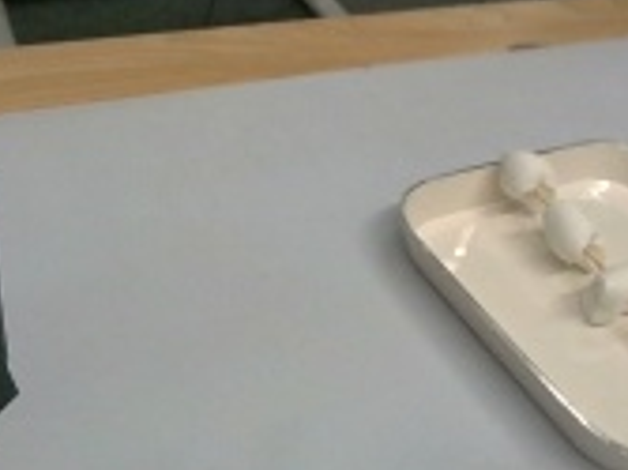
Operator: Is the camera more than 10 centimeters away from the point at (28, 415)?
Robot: yes
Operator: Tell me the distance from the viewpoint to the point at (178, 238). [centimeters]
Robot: 32.3 centimeters
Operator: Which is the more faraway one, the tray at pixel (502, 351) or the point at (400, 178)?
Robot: the point at (400, 178)
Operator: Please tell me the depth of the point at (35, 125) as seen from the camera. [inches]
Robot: 14.5 inches
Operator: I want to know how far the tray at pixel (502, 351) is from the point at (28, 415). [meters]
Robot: 0.157 meters
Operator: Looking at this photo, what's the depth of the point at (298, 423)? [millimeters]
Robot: 265 millimeters
